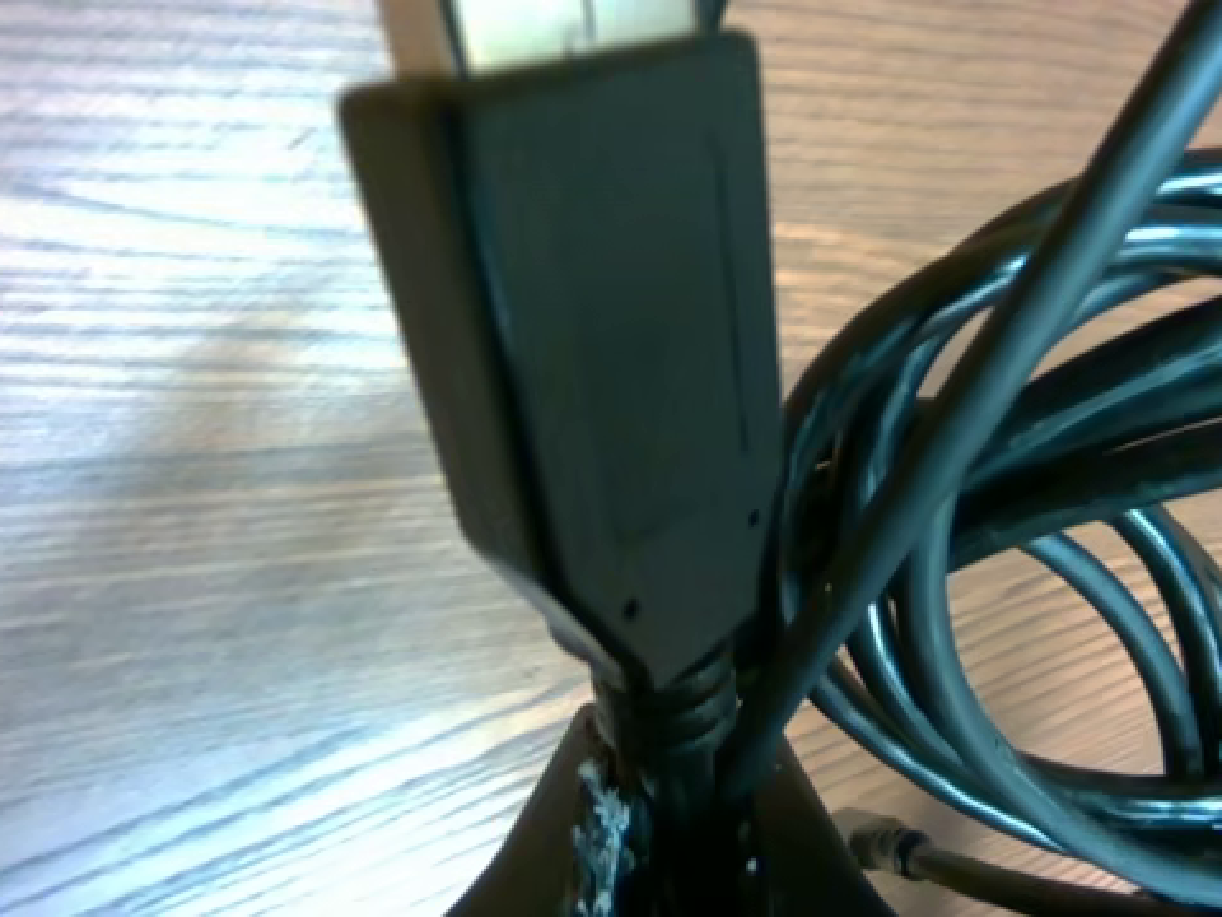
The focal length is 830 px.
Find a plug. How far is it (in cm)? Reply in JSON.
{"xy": [556, 156], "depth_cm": 5.3}
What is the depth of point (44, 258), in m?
0.213
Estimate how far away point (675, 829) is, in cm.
7.9
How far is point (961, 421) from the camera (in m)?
0.070
